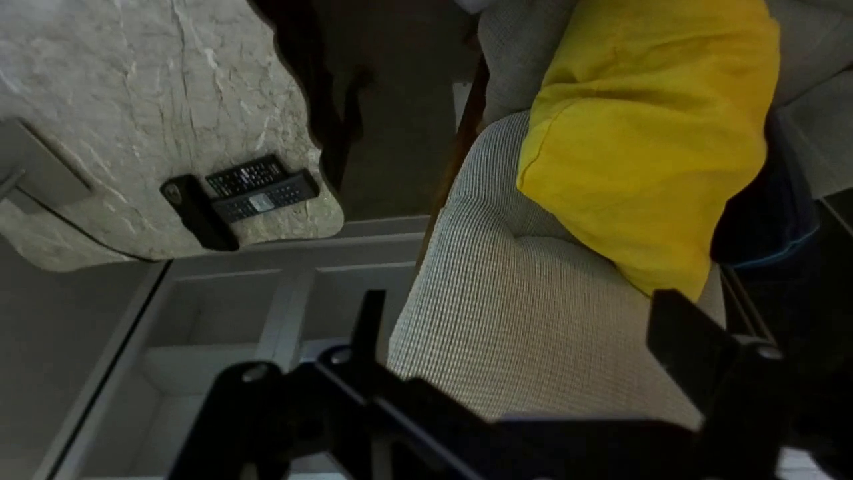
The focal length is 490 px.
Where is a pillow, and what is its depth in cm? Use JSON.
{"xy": [653, 147], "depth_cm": 45.5}
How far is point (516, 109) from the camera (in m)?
0.649
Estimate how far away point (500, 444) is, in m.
0.078
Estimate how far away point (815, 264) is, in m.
1.156
